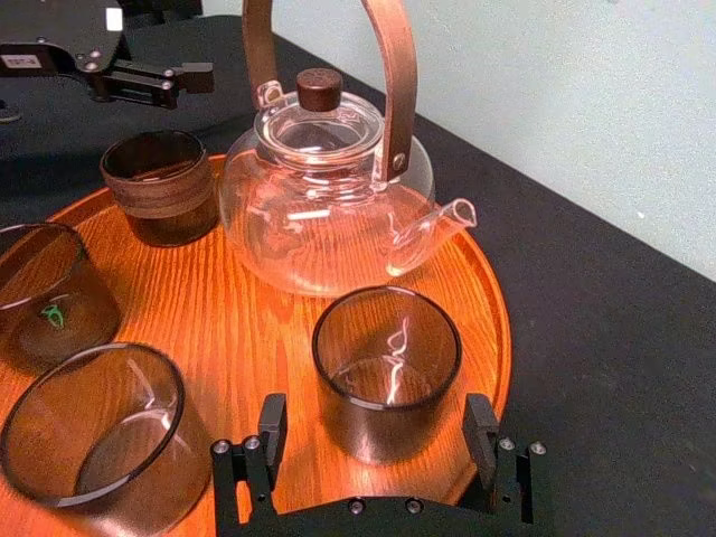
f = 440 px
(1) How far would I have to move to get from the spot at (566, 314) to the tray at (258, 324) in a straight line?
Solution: about 20 centimeters
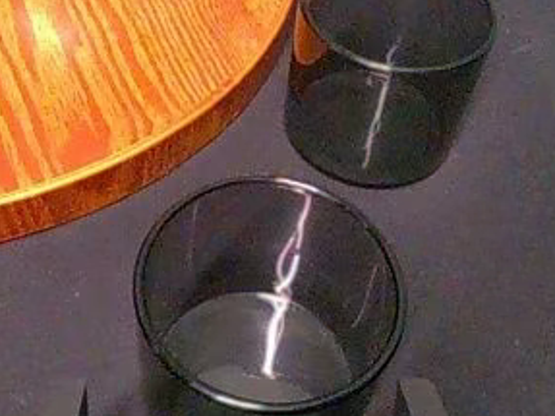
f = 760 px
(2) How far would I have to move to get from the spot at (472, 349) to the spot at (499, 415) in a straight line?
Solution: about 2 centimeters
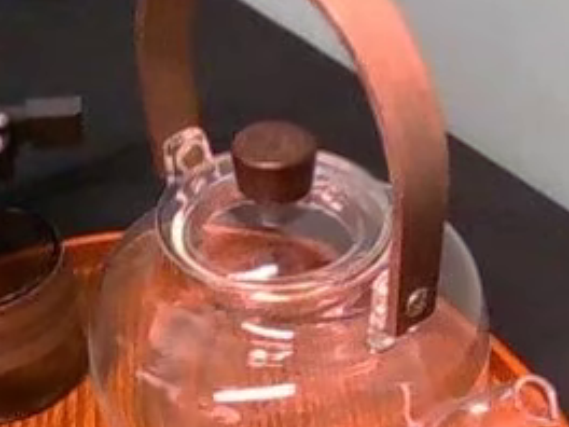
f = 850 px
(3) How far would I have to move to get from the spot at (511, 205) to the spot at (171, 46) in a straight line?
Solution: about 23 centimeters
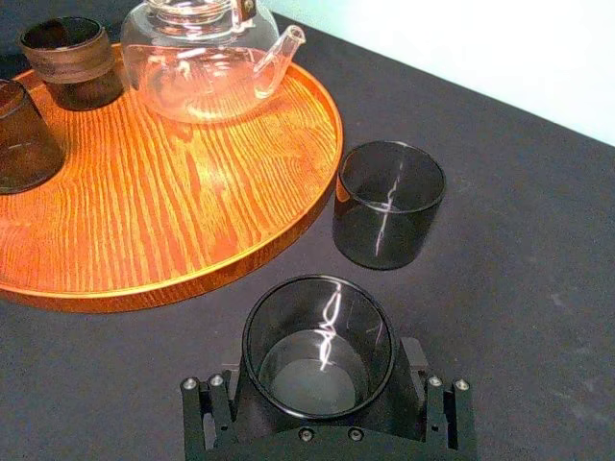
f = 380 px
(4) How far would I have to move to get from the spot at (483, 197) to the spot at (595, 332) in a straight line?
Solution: about 12 centimeters
